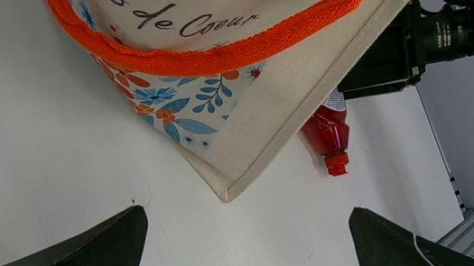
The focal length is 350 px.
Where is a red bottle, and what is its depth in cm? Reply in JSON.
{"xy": [329, 133], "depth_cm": 44.4}
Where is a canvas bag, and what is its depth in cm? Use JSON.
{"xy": [308, 52], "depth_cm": 25.2}
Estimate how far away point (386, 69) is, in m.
0.39
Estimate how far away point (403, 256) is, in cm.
9.8
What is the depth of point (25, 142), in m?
0.28
